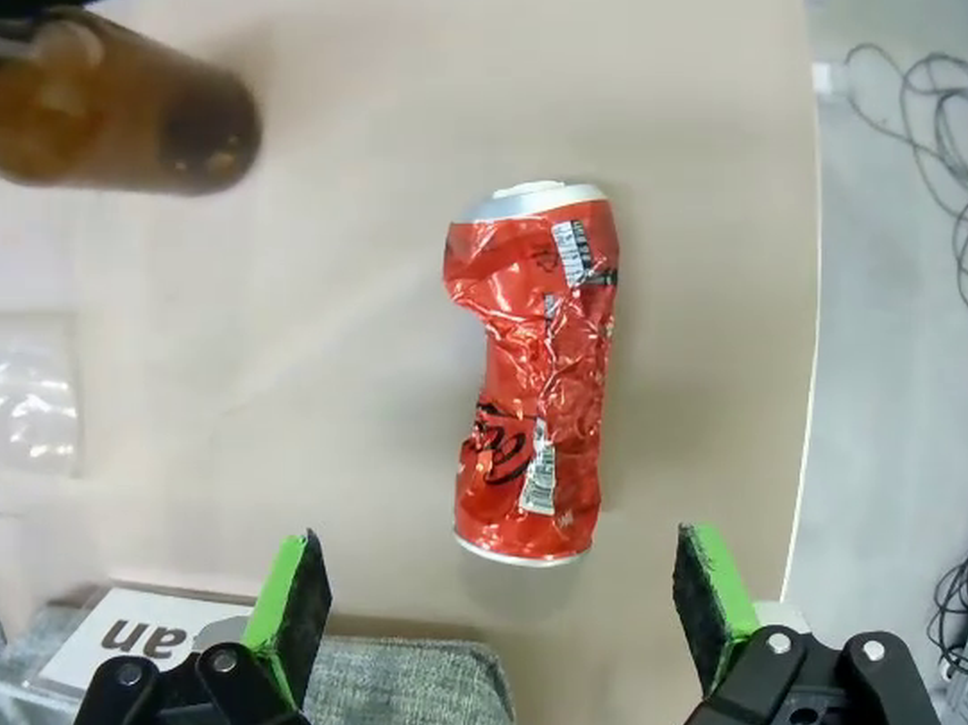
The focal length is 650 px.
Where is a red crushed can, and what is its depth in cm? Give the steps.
Pixel: (532, 260)
Edge pixels: (531, 185), (531, 564)
Size in pixels = 564 - 185 = 379 px
Real size ≈ 12.2 cm
Distance from the camera = focal length · real size / size in pixels = 650 · 12.2 / 379 = 20.9 cm
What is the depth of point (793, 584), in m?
1.172
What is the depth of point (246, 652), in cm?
9.1
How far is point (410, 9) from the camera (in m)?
0.226
